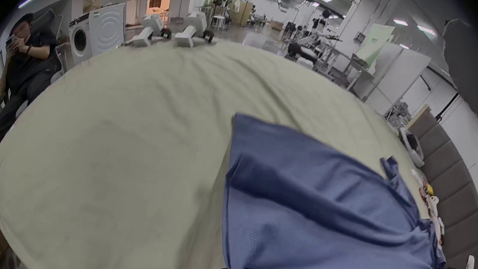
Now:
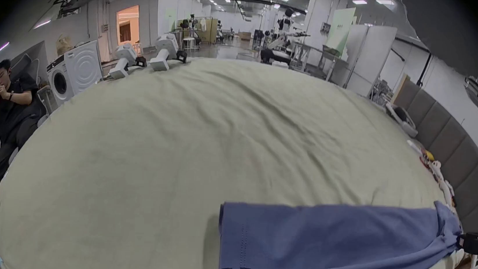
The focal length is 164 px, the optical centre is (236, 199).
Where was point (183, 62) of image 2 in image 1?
[208, 41]
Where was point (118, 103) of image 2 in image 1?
[135, 74]
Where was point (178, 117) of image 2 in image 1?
[191, 103]
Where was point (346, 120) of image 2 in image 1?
[356, 136]
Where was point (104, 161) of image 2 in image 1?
[113, 135]
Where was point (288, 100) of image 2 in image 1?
[302, 104]
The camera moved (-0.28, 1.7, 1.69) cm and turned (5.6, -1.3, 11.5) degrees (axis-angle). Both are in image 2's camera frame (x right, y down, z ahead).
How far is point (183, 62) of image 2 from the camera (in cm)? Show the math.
In image 1: (208, 41)
Lens distortion: too large to triangulate
Depth by eye ≈ 60.7 cm
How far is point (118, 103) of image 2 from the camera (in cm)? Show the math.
In image 1: (135, 74)
Lens distortion: too large to triangulate
Depth by eye ≈ 31.5 cm
